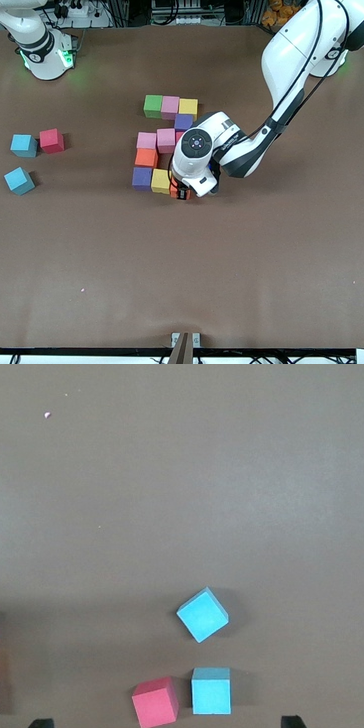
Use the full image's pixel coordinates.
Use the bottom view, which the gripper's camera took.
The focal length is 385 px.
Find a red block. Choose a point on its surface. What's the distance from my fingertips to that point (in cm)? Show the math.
Where the fingertips would meet: pixel (169, 722), depth ≈ 16.4 cm
Red block: pixel (156, 702), depth ≈ 62.6 cm
Forward = object depth − fingertip depth = 62.6 − 16.4 = 46.2 cm
Right of the fingertips ≈ -5.2 cm
Down from the fingertips ≈ 13.6 cm
Total distance = √(forward² + right² + down²) = √(46.2² + (-5.2)² + 13.6²) = 48.4 cm
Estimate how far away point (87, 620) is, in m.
0.677
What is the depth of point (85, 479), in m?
0.648
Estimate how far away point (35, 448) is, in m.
0.647
